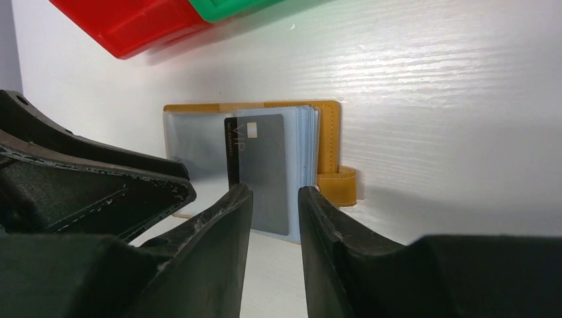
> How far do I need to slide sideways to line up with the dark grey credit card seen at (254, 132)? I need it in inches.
left by 0.6 in
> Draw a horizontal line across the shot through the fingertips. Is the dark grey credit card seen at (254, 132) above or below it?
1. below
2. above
2
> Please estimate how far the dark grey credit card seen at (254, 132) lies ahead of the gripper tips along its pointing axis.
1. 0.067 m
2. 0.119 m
1
